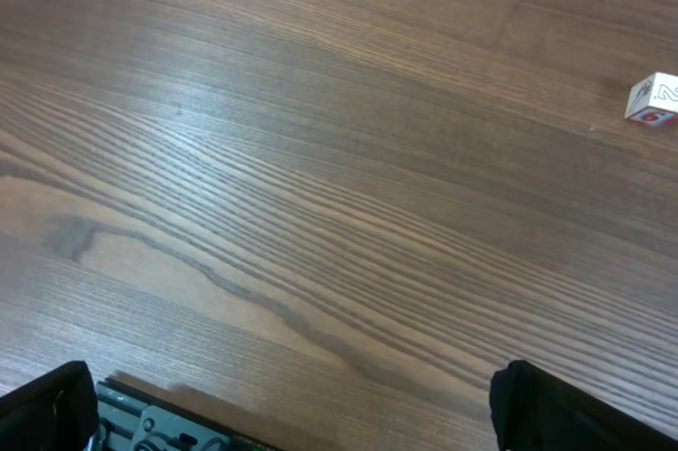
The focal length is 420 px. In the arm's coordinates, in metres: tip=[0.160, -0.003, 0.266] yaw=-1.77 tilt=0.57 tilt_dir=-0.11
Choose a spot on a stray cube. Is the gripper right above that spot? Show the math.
Stray cube: at (659, 96)
Going straight down, the gripper lands at: (316, 309)
Gap right in the image ≈ 0.281 m
Gap up in the image ≈ 0.177 m
Image right, in the arm's axes = (cos(yaw), sin(yaw)) = (cos(-1.77), sin(-1.77)) = (-0.198, -0.980)
Image up, in the arm's axes = (-sin(yaw), cos(yaw)) = (0.980, -0.198)
Move = gap right × image right + gap up × image up = 0.281 × (-0.198, -0.980) + 0.177 × (0.980, -0.198) = (0.118, -0.310) m
Target = tip + move = (0.160, -0.003) + (0.118, -0.310) = (0.278, -0.313) m
Length of the move = √(0.118² + (-0.310)²) = 0.332 m
Lined up (within 0.02 m)? 0.332 ≥ 0.02, so no
